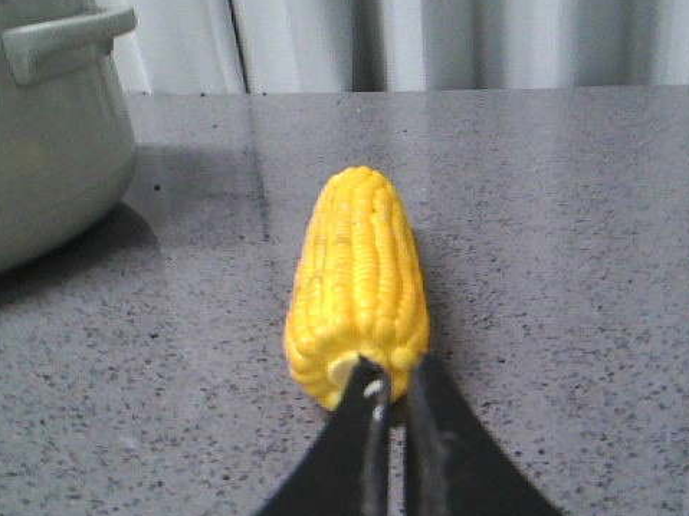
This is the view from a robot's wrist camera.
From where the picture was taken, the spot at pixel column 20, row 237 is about 355 mm away.
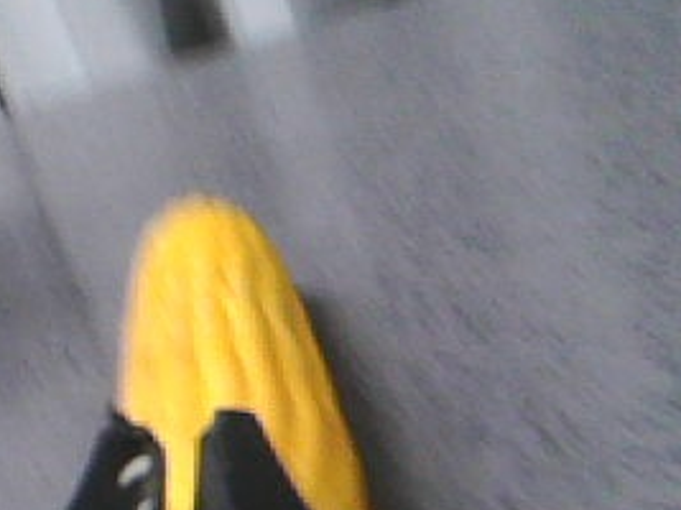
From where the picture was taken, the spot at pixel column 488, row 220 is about 406 mm away.
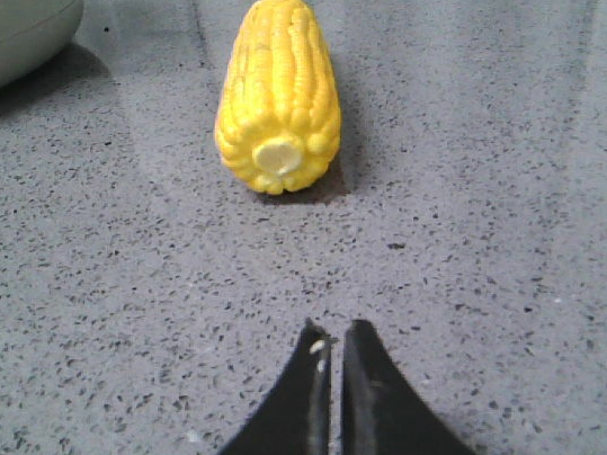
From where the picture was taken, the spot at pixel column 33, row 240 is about 228 mm away.
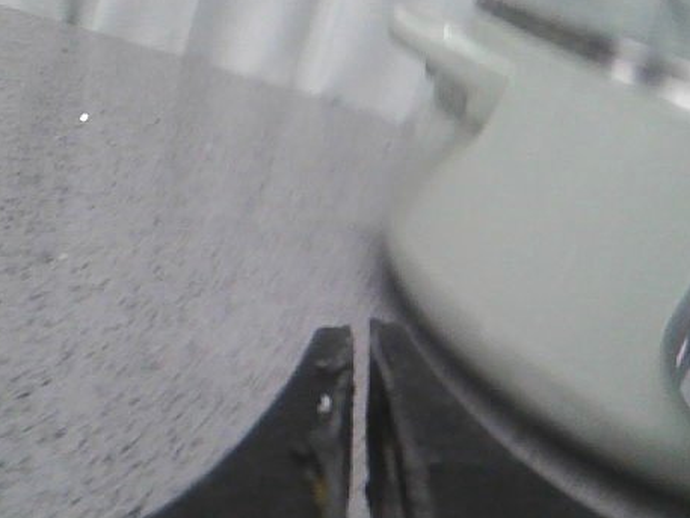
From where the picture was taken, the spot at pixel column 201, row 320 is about 295 mm away.
